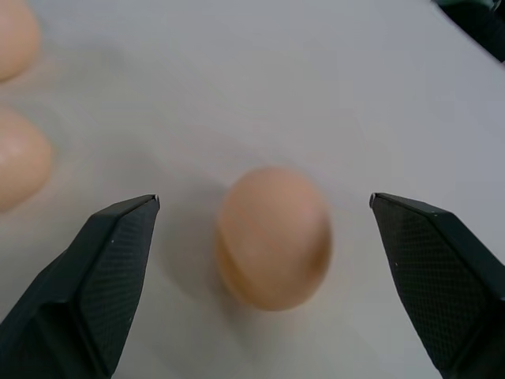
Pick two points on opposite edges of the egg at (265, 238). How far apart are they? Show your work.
Actual size ≈ 4.0 cm
Edges: (216, 238), (331, 238)
Apparent size = 331 − 216 = 115 px
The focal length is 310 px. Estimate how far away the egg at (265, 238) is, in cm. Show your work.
Depth = focal length × actual size ÷ apparent size = 310 × 4.0 ÷ 115 = 10.8 cm
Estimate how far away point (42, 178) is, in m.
0.135
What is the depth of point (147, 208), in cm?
9.5
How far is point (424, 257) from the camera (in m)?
0.074
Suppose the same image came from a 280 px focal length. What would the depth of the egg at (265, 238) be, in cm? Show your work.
Depth = focal length × actual size ÷ apparent size = 280 × 4.0 ÷ 115 = 9.7 cm
